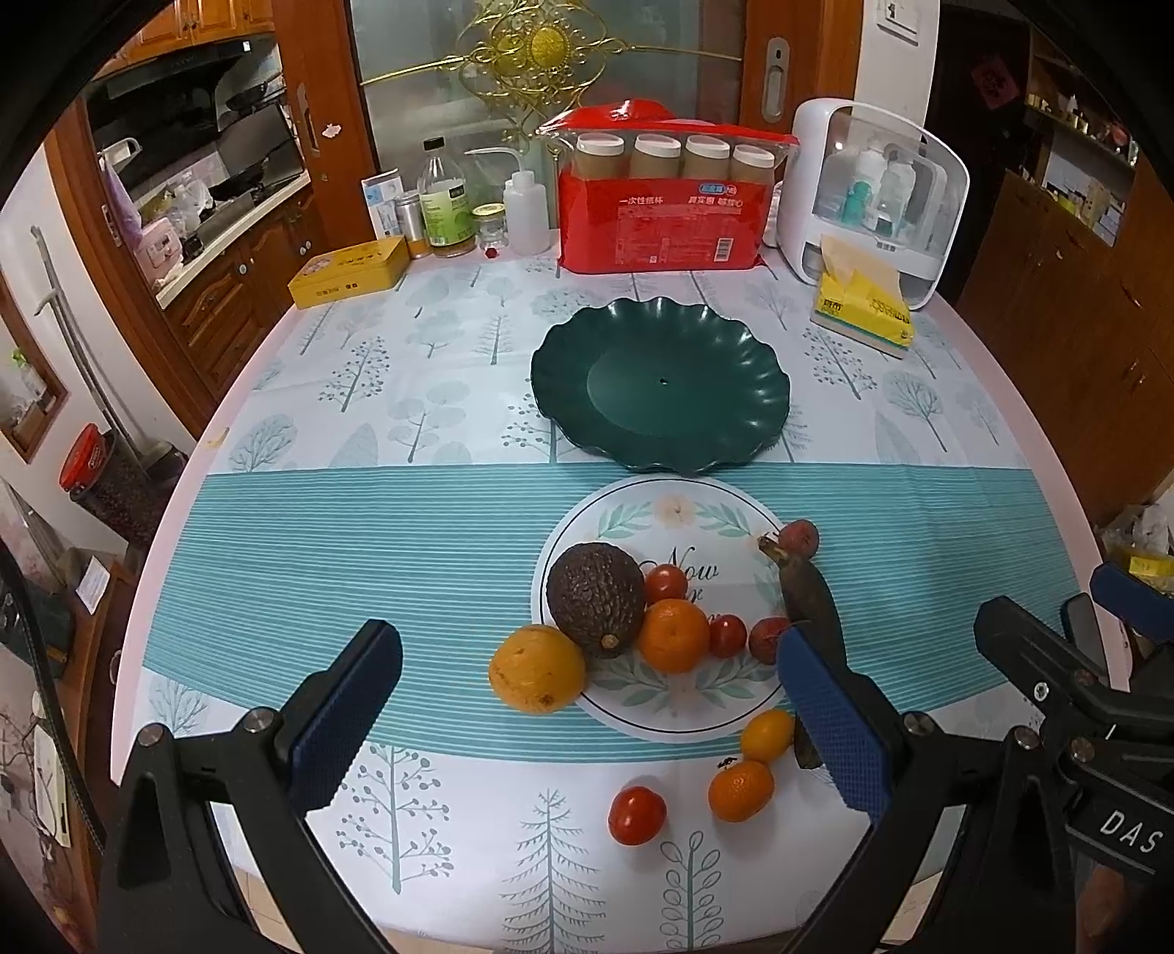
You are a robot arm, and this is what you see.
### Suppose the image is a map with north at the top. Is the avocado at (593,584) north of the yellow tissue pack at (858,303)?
no

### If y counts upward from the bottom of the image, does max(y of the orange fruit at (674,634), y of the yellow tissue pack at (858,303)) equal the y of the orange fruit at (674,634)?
no

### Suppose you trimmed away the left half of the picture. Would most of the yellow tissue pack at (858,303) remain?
yes

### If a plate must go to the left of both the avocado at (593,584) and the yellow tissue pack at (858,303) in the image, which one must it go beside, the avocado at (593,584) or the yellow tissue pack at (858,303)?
the avocado

